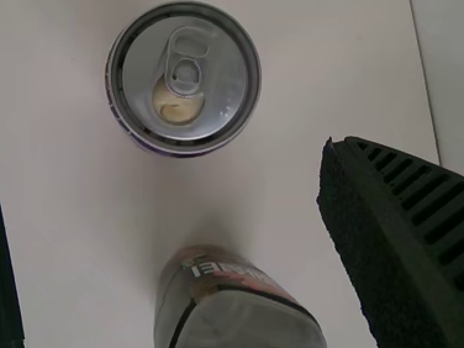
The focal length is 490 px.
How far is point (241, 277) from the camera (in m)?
0.224
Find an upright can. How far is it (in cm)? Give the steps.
Location: (220, 91)
Edge pixels: (128, 133), (238, 23)
Size in the image = √((238 − 128)² + (133 − 23)²) = 156 px
True size ≈ 5.5 cm
Distance = focal length × true size / size in the image = 490 × 5.5 / 156 = 17.3 cm
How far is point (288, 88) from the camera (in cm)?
33.2
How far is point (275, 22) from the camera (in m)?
0.332
